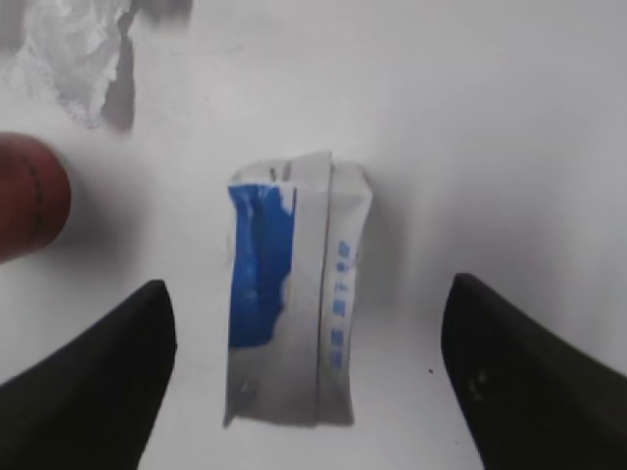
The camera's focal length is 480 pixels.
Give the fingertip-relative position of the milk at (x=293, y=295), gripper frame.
Left 0.004 m, up 0.004 m, forward 0.005 m.
